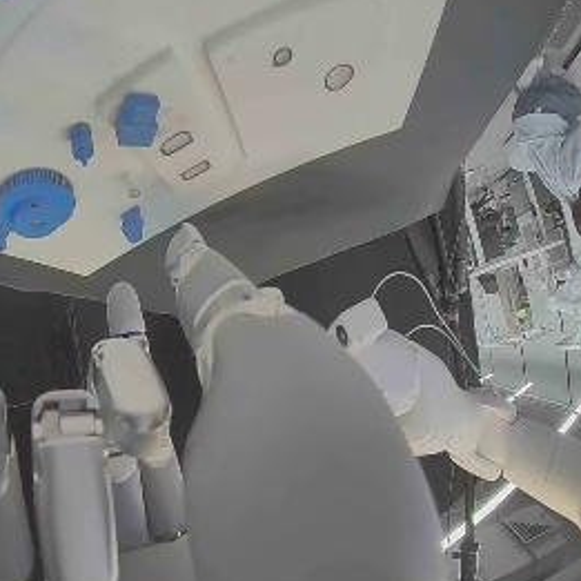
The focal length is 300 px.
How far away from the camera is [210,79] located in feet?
0.562

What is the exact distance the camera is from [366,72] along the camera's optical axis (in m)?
0.208

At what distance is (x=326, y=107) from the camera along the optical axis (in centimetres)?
23.1

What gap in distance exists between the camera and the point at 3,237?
155mm

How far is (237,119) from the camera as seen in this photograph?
20.3cm

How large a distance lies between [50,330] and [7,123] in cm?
77.7

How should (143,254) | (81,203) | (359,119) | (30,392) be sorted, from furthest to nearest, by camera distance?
(30,392)
(143,254)
(359,119)
(81,203)

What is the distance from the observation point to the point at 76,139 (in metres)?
0.145

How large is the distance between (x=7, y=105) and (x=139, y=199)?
141 millimetres

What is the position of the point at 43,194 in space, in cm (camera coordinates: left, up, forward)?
(16.0, 6.2, 15.5)

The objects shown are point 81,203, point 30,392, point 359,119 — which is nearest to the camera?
point 81,203

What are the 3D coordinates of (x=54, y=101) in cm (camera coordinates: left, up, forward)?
(12.1, 9.4, 12.3)

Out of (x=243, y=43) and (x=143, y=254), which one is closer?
(x=243, y=43)

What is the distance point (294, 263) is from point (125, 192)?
0.435 meters

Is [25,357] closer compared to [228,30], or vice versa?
[228,30]

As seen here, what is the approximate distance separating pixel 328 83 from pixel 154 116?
120mm

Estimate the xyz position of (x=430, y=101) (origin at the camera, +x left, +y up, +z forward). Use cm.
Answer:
(-14.3, 14.9, 27.5)

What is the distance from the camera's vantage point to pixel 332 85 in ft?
0.682

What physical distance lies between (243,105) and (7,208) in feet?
0.568

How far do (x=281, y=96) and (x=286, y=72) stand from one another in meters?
0.020

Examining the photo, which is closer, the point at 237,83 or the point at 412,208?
the point at 237,83

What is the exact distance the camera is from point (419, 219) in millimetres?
666

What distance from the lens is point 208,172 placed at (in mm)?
246
